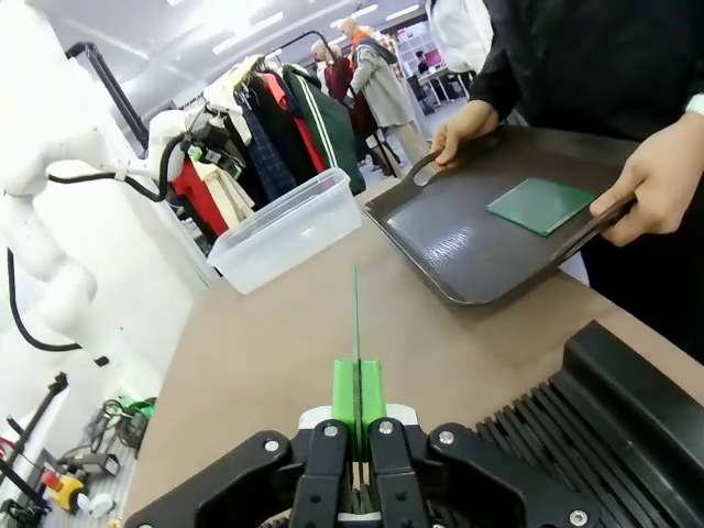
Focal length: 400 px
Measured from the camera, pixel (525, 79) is 46.3 centimetres away.
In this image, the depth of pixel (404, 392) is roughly 34.4 centimetres.
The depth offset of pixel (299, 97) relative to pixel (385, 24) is -490.0 centimetres.
